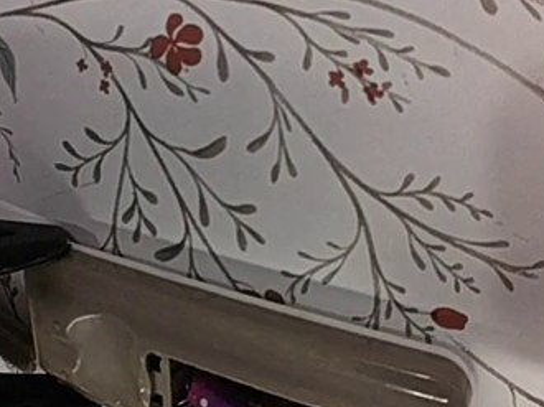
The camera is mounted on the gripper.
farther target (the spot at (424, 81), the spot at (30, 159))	spot at (30, 159)
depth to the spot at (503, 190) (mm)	109
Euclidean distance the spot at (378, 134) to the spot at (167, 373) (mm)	79
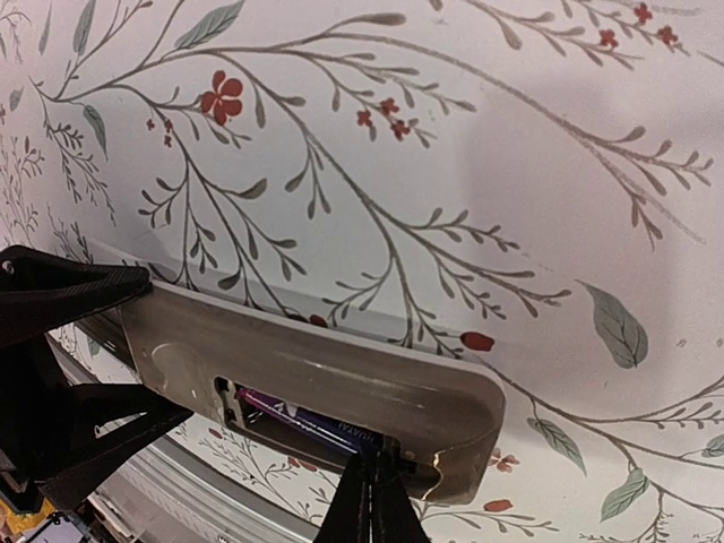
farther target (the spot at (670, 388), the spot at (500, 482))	spot at (500, 482)
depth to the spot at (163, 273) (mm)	131
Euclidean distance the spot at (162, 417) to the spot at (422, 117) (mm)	144
